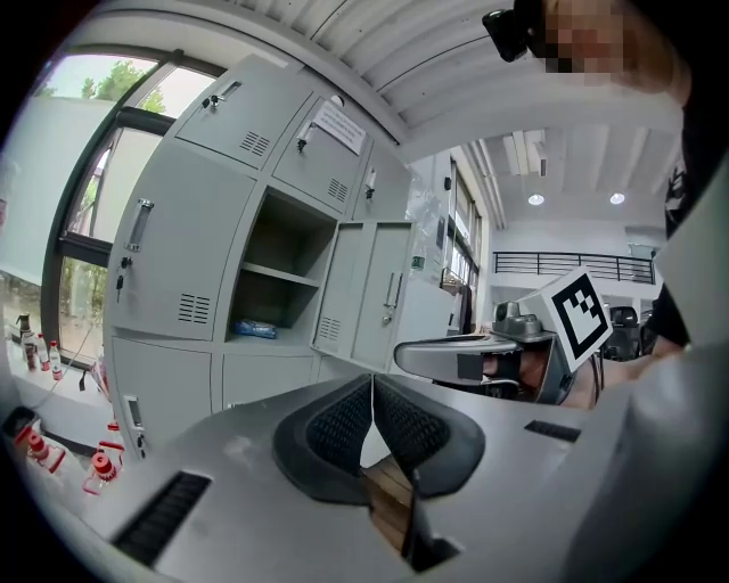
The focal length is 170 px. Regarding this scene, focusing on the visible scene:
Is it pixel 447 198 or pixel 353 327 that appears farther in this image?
pixel 447 198

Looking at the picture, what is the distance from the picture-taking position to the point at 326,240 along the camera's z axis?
616mm

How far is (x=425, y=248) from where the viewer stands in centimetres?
98.4

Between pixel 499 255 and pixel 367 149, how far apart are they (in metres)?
6.83

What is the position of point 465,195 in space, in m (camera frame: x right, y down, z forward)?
(2.799, -2.721, 4.126)

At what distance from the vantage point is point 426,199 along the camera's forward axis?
1020mm

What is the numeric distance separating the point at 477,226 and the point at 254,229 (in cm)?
644.6

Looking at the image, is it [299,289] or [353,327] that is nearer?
[353,327]

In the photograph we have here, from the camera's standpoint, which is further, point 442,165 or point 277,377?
point 442,165

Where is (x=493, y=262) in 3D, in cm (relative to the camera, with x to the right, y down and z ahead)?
(467.7, -105.2, 545.5)

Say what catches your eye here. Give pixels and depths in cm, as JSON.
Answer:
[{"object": "packet", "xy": [256, 331], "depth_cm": 46.1}]

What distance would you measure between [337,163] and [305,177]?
0.478ft

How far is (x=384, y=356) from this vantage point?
42.3cm

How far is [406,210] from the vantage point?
793 mm

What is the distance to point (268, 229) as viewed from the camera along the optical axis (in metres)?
0.72

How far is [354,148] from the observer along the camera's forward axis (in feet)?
1.80

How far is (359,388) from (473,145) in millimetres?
5123

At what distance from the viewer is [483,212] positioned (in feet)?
15.99
